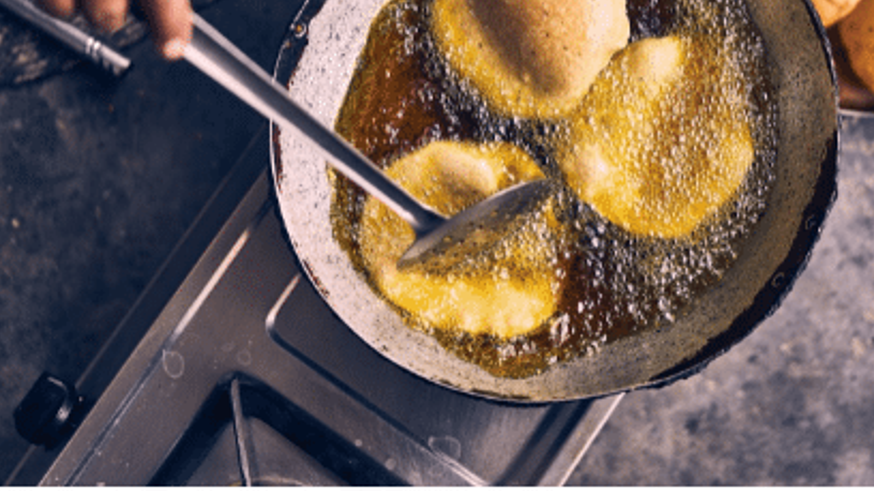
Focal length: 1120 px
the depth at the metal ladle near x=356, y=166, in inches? roughly 21.8 in
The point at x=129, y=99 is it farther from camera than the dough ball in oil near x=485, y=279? yes
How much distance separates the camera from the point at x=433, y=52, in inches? roughly 24.5 in
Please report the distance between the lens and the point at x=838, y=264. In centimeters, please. roughly 79.7 cm
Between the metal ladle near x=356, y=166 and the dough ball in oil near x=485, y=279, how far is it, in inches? roughly 4.1 in
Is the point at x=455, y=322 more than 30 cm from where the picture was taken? yes
